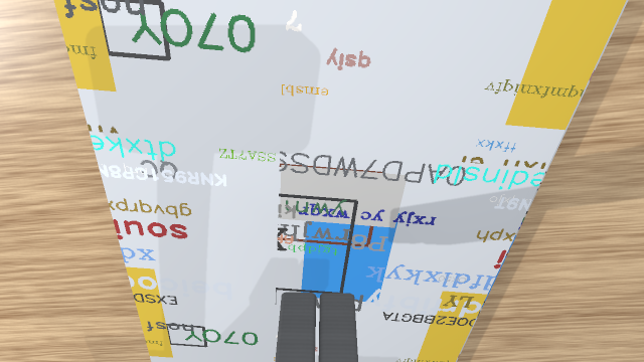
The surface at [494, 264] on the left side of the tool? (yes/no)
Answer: No.
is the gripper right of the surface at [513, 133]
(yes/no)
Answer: No.
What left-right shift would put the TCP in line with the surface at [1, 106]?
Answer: 9.0 cm to the left.
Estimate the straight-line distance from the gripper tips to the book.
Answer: 4.1 cm.
